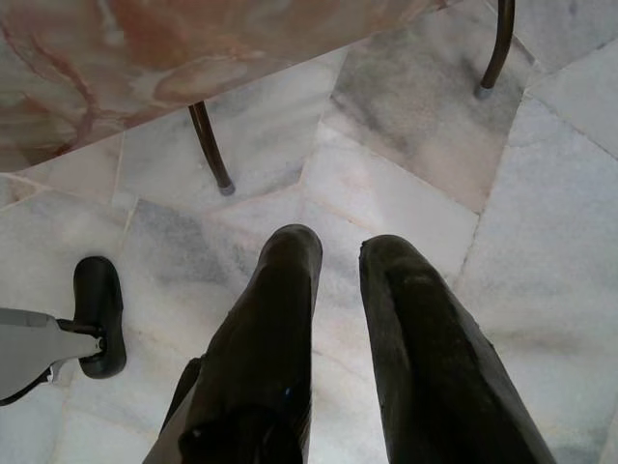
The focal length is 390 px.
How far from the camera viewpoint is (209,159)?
1.798ft

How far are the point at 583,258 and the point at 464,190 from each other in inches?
9.50

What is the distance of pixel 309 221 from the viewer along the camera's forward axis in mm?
656

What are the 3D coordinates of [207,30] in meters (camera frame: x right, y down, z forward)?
(-0.075, -0.147, 0.287)

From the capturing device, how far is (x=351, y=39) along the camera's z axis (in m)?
0.384

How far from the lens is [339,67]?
66.0cm

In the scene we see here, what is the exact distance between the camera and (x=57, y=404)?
2.056 feet

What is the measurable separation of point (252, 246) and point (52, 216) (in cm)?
33.2

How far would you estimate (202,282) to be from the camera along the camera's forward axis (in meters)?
0.644

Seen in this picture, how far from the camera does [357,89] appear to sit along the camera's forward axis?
661 mm

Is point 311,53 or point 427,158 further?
point 427,158

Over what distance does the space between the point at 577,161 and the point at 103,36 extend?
736mm

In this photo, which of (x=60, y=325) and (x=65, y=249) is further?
(x=65, y=249)

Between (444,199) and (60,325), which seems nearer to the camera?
(60,325)

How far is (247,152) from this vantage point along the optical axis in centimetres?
65.4

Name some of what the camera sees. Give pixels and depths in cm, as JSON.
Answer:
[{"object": "table legs", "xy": [210, 150], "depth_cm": 53.4}, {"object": "marble floor", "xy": [540, 193], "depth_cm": 67.0}]

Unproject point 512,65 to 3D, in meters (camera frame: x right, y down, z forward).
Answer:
(0.354, -0.283, 0.669)

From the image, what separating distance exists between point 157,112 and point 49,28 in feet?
0.470
